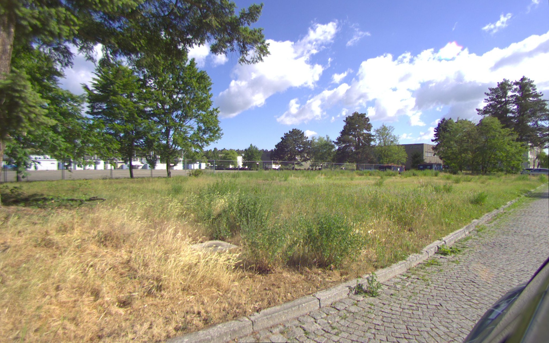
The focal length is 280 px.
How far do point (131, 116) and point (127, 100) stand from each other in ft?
3.96

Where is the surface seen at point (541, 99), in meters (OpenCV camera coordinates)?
(58.95, -14.39, 61.70)

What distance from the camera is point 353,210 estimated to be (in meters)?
7.56

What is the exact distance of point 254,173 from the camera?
31317 mm

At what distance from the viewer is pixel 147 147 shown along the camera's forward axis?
916 inches

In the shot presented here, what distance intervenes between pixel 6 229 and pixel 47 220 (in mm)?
852

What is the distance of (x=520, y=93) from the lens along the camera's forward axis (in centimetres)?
5891

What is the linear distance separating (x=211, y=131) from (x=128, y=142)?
25.1 ft

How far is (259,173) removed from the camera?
31.3 m

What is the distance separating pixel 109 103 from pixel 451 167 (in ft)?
173

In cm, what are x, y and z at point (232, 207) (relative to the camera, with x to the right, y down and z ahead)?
(-88, 86, 640)

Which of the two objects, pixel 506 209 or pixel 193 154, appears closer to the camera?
pixel 506 209

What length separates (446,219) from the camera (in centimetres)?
721

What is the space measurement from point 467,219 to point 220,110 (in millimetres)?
20187

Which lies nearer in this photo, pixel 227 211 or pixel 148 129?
pixel 227 211

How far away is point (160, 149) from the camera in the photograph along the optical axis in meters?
22.5

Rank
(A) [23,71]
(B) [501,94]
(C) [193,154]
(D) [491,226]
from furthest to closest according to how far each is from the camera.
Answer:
(B) [501,94]
(C) [193,154]
(D) [491,226]
(A) [23,71]

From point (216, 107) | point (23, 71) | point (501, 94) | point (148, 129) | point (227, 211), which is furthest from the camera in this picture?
point (501, 94)

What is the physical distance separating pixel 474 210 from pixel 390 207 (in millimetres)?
3081

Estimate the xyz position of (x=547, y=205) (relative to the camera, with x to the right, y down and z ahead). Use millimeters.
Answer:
(11205, 1451, 11487)

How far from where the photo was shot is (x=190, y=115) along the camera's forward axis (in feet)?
82.7

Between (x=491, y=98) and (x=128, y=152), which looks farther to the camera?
(x=491, y=98)

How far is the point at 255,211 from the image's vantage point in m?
6.79
